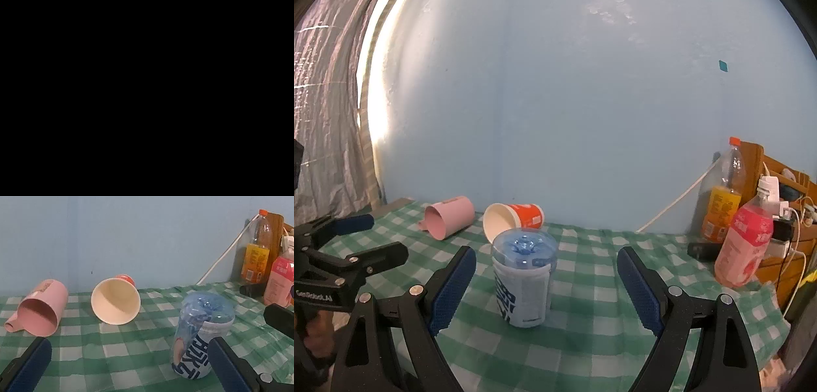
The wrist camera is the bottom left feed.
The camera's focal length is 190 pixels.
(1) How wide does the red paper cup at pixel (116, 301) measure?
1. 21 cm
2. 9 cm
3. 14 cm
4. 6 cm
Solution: 2
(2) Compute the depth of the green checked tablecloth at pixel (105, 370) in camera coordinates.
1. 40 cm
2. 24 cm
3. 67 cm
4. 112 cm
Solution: 2
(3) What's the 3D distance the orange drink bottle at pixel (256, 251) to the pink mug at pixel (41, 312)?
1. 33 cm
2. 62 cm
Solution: 2
